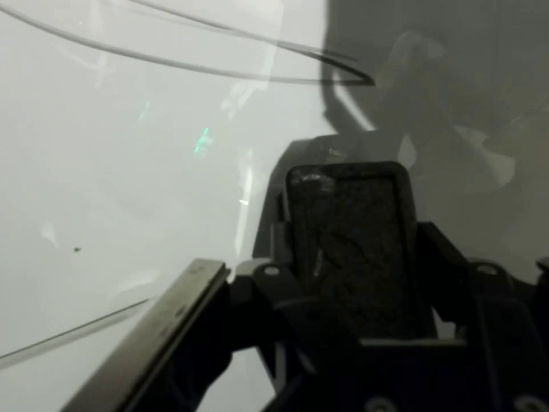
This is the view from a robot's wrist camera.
Give the depth of point (335, 250) relative to the camera. Report lengths in centimetres. Number only. Answer: 14
How much distance lies between the round-cornered black block at (349, 223) and point (305, 312), point to point, in centimetres? Number only. Answer: 6
I need the actual distance from point (335, 250) to point (226, 282), not the on-screen one. Report lengths in centimetres. Number only. Answer: 4
Is the round-cornered black block at (349, 223) more distant from the camera than 8.4 centimeters? Yes or no? Answer: Yes
Does point (206, 277) sit beyond the 20 centimeters mark from the camera? Yes or no? Answer: No
Can you tell if point (206, 385) is more than 20 centimeters away from the camera? Yes or no? Answer: No
Do you think point (263, 90) or point (226, 282) is closer to the camera? Answer: point (226, 282)
